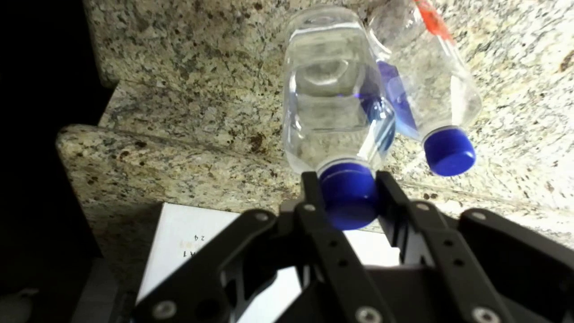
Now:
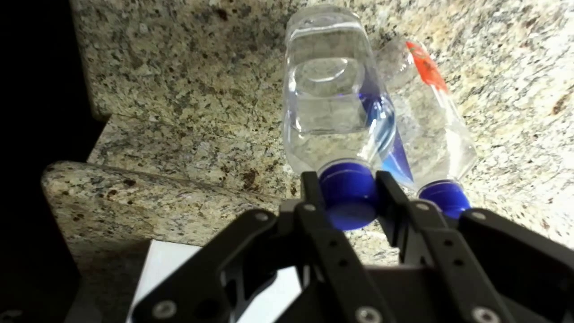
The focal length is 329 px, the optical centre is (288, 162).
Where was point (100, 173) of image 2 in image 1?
[111, 135]
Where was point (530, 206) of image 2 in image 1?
[535, 169]
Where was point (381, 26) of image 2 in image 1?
out of view
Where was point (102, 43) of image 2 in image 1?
[107, 4]
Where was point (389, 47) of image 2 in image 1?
[395, 2]
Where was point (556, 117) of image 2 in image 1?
[563, 75]
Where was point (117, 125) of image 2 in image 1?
[126, 90]
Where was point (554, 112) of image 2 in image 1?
[561, 69]
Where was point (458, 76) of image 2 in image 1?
[464, 32]
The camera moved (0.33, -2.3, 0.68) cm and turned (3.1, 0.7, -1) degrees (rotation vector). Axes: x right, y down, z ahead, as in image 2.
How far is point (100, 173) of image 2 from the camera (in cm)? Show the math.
Match in image 1: (111, 135)
Lens distortion: small
Corrected for the turn = (111, 135) rotated by (-3.1, -0.7, 1) degrees = (107, 150)
Shift in y = 150 - 173 = -23 px
Pixels from centre = 150 - 162 = -12 px
Depth = (focal length * move down - pixels from centre * move ahead) / shift = (329 * (-2.3) - (-12) * 0.68) / (-23) = (-756.7 - (-8.16)) / (-23) = -748.54 / (-23) = 32.5 cm
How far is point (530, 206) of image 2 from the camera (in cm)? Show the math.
Match in image 1: (535, 169)
Lens distortion: small
Corrected for the turn = (535, 169) rotated by (-3.1, -0.7, 1) degrees = (529, 191)
Shift in y = 191 - 206 = -15 px
Pixels from centre = 191 - 162 = 29 px
Depth = (focal length * move down - pixels from centre * move ahead) / shift = (329 * (-2.3) - 29 * 0.68) / (-15) = (-756.7 - 19.72) / (-15) = -776.42 / (-15) = 51.8 cm
